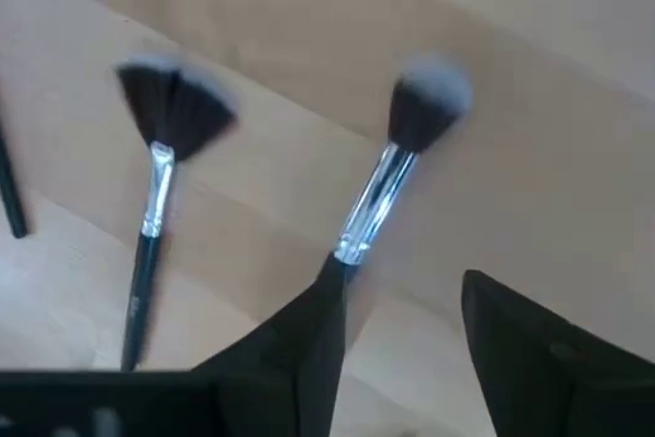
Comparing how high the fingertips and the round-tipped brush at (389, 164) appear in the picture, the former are lower.
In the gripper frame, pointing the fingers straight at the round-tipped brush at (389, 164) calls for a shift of 0.4 cm left and 2.5 cm up.
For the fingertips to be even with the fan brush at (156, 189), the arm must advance 7.6 cm.
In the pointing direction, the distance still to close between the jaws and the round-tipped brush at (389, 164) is 4.9 cm.
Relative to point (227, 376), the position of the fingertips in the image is higher.
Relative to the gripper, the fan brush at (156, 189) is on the left.
